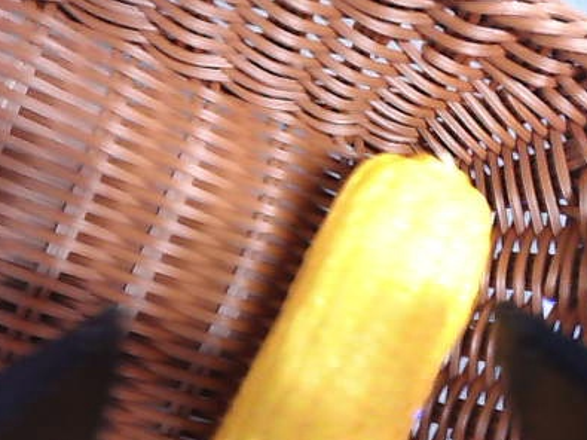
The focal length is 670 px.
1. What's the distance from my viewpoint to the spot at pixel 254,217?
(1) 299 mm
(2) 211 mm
(2) 211 mm
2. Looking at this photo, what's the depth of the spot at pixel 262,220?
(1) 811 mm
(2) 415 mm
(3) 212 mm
(3) 212 mm
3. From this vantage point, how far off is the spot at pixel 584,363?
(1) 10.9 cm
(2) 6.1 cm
(1) 10.9 cm
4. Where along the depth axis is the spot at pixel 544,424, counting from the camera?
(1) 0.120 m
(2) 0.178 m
(1) 0.120 m
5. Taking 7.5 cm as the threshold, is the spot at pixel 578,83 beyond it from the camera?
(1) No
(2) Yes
(2) Yes
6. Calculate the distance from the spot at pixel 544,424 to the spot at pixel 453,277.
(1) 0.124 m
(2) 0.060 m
(2) 0.060 m
